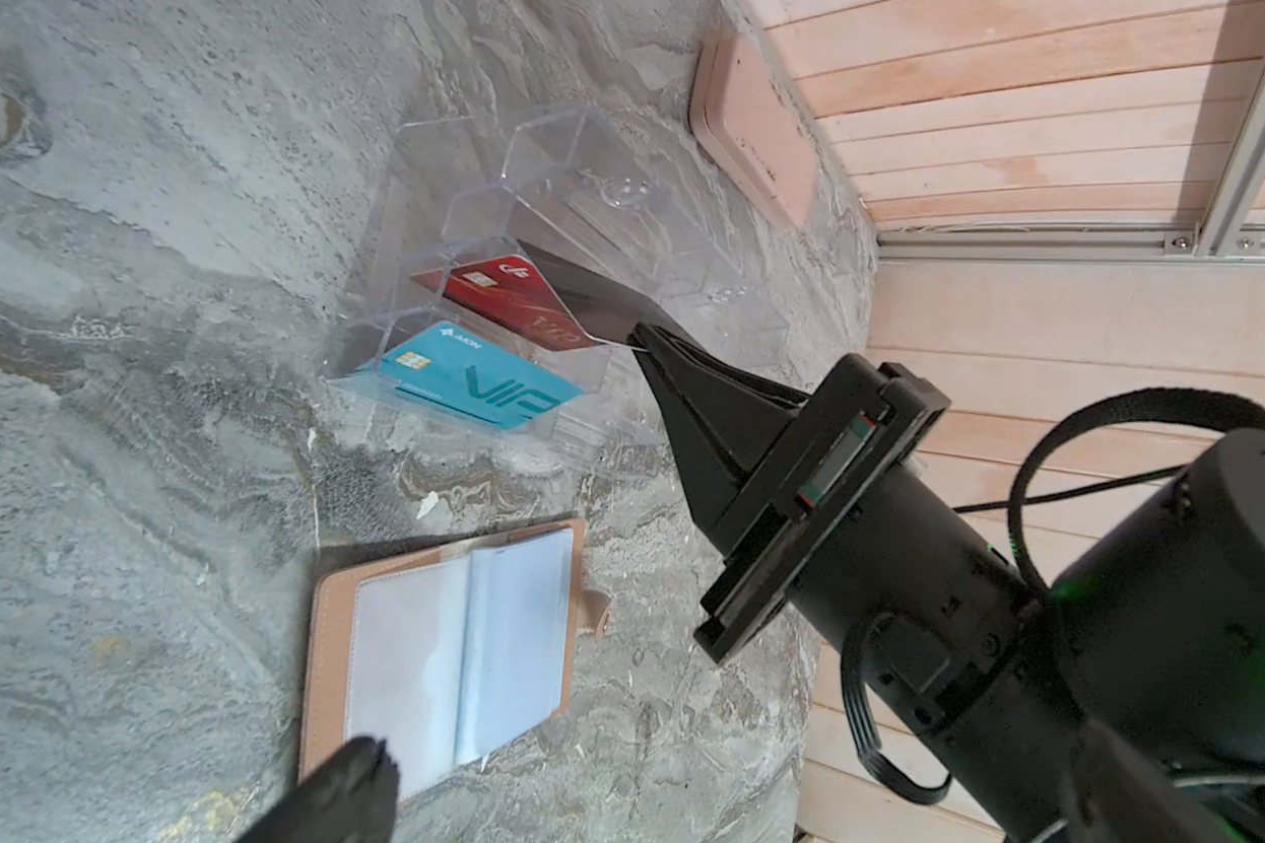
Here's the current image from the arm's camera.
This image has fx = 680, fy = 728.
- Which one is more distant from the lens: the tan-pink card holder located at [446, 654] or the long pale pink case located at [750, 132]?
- Probably the long pale pink case.
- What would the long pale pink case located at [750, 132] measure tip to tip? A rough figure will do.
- 6 inches end to end.
